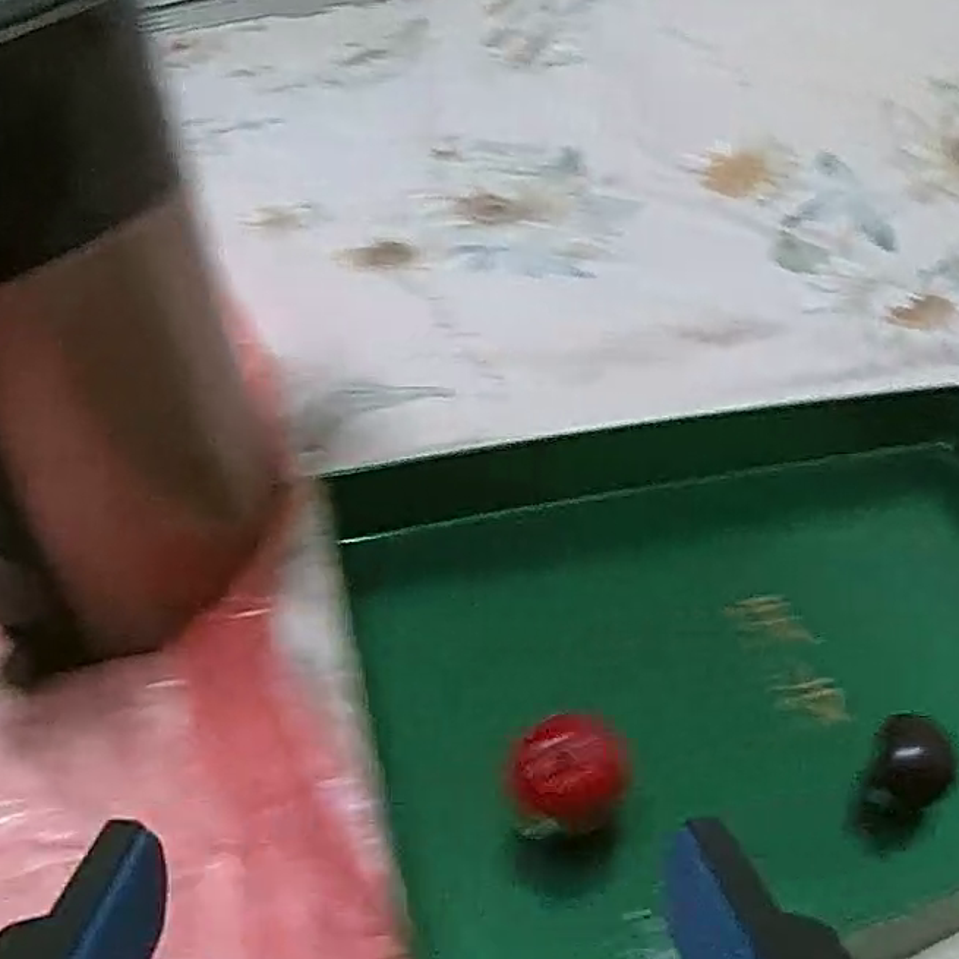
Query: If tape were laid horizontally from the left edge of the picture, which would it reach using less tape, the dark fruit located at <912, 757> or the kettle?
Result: the kettle
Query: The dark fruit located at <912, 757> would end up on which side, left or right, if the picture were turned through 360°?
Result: right
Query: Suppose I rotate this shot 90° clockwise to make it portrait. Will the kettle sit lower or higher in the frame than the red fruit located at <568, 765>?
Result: higher
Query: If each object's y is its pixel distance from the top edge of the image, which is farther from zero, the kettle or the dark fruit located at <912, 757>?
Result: the dark fruit
